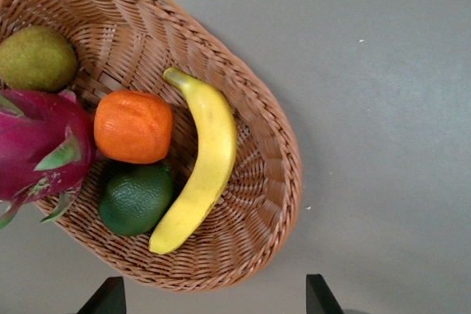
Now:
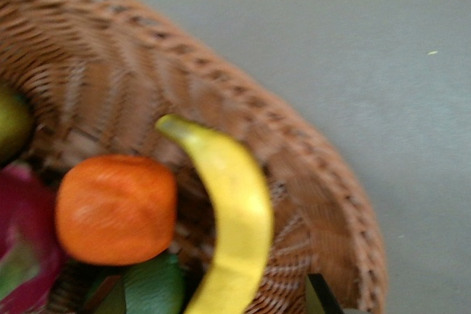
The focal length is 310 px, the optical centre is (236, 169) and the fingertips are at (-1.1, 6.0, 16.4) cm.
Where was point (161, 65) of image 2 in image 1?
[168, 33]
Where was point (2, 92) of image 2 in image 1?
[61, 41]
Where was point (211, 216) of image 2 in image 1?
[196, 142]
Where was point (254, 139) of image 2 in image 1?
[228, 91]
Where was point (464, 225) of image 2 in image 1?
[373, 168]
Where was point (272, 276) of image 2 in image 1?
[235, 192]
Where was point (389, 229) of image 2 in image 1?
[322, 166]
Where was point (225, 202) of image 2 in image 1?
[205, 130]
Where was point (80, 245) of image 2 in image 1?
[107, 145]
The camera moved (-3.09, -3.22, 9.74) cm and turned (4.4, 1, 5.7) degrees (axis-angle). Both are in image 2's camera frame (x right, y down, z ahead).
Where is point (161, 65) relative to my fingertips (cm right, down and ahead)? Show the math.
Match in image 1: (168, 33)
Lens distortion: small
With the camera's turn undone = (168, 33) rotated by (-4.4, -1, -5.7) degrees = (153, 67)
Parallax in x = 153 − 161 = -8 px, too small to triangulate
Estimated depth ≈ 18.3 cm
Right of the camera = (x − centre x) × depth ÷ focal length = (161 − 236) × 18.3 ÷ 310 = -4.4 cm
Down from the camera = (y − centre y) × depth ÷ focal length = (65 − 169) × 18.3 ÷ 310 = -6.1 cm
Offset = (right, down, depth) − fingertips = (-4.4, -6.1, 18.3) − (-1.1, 6.0, 16.4) = (-3.3, -12.1, 1.9) cm
Between the fingers? no
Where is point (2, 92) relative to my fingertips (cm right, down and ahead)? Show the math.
Match in image 1: (61, 41)
Lens distortion: small
With the camera's turn undone = (61, 41) rotated by (-4.4, -1, -5.7) degrees = (48, 85)
Parallax in x = 48 − 2 = 46 px
Pixels from centre = 48 − 236 = -188 px
Depth = (focal length × move right − pixels from centre × move ahead) ÷ parallax = (310 × (-3.09) − (-188) × 9.74) ÷ 46 = (-957.9 − (-1831.12)) ÷ 46 = 873.22 ÷ 46 = 19.0 cm
Right of the camera ≈ -14.5 cm
Down from the camera ≈ -4.8 cm
Offset = (right, down, depth) − fingertips = (-14.5, -4.8, 19.0) − (-1.1, 6.0, 16.4) = (-13.4, -10.8, 2.6) cm
Between the fingers? no
